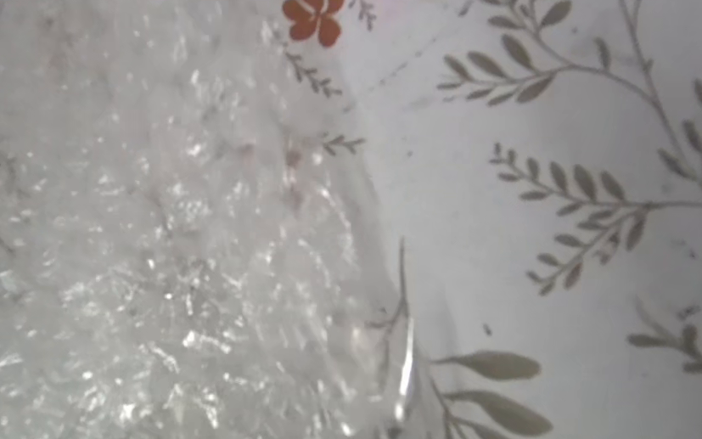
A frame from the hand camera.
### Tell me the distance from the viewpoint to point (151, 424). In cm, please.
10.4 cm, roughly.

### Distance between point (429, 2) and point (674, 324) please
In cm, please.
The distance is about 7.6 cm.

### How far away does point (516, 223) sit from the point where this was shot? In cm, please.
Its depth is about 12.2 cm.

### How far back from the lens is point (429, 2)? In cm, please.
I'd say 13.3 cm.

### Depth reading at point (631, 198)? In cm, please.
Roughly 12.5 cm from the viewpoint.

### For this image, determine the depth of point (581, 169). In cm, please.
Depth: 12.6 cm.

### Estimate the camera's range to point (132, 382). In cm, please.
Estimated at 10.6 cm.

